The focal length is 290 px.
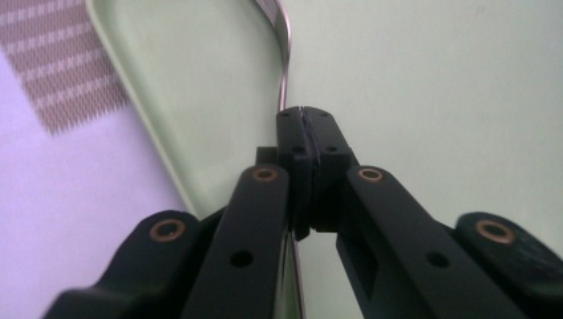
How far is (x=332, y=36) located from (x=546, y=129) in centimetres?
15.6

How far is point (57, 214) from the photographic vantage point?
115 mm

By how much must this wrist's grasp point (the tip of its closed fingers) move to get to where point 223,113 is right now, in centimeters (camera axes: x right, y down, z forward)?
(-3.2, -1.7, 2.7)

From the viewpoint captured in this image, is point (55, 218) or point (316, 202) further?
point (55, 218)

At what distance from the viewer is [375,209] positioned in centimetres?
6.8

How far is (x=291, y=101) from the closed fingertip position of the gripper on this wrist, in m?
0.04

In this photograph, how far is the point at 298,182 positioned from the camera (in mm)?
84

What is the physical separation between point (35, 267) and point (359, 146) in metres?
0.15

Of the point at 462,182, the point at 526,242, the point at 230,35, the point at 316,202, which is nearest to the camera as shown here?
the point at 526,242

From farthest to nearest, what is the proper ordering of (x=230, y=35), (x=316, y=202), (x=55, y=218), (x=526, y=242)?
(x=230, y=35), (x=55, y=218), (x=316, y=202), (x=526, y=242)

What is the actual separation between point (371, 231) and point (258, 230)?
0.086 ft

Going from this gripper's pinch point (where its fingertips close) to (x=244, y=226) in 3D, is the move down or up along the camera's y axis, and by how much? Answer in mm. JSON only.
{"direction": "down", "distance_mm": 19}

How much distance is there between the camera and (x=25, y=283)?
0.362ft

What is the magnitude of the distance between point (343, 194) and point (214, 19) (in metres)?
0.11

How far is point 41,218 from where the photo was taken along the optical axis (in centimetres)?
11.4

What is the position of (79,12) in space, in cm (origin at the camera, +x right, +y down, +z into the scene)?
(-8.9, -6.4, 12.5)

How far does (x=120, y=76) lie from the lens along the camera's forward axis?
0.370 feet

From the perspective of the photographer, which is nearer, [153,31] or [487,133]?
[153,31]

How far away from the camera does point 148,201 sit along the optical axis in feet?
0.41

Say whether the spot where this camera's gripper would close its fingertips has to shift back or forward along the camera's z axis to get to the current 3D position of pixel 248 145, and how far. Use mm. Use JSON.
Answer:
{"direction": "forward", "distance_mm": 28}

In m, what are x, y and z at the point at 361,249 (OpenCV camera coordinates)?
(0.021, 0.023, 0.074)

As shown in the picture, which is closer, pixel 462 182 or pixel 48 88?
pixel 48 88

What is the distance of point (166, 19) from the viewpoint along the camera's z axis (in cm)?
13.2

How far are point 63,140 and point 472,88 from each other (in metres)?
0.22

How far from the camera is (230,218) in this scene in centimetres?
6.4

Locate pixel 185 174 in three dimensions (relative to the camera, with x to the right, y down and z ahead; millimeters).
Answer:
(-42, 7, 126)
